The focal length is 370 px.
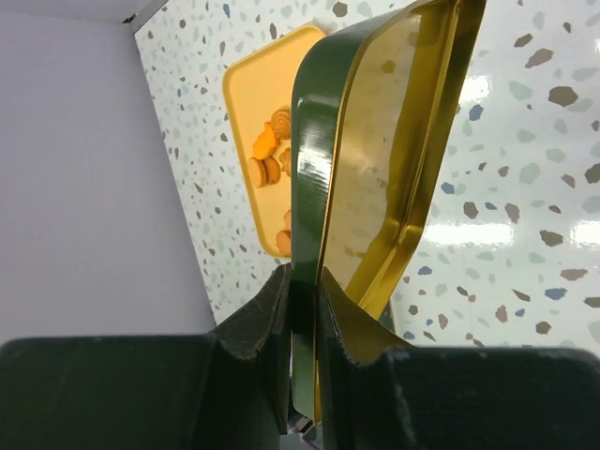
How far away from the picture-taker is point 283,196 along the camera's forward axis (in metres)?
0.572

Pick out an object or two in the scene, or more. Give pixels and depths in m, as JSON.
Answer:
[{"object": "lid", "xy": [393, 142], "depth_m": 0.201}]

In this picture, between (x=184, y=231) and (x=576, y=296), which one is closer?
(x=576, y=296)

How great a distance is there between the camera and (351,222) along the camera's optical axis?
0.186 metres

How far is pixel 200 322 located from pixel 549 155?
79.8cm

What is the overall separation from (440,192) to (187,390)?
1.340ft

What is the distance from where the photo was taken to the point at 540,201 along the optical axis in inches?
13.50

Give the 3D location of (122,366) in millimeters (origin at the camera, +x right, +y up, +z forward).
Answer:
(-16, -12, 32)

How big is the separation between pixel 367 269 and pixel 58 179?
27.05 inches

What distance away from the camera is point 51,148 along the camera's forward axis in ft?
2.214

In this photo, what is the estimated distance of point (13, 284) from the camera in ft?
2.080

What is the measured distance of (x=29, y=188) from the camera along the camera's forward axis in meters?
0.651

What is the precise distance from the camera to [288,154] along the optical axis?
524 mm

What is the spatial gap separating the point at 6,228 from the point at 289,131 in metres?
0.526

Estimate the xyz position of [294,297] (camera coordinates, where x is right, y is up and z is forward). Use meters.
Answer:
(-0.004, -0.024, 0.130)

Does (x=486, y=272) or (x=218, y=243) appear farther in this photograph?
(x=218, y=243)

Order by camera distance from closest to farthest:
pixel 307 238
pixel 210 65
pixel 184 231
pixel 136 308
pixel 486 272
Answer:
pixel 307 238 < pixel 486 272 < pixel 210 65 < pixel 136 308 < pixel 184 231

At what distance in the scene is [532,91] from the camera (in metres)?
0.321
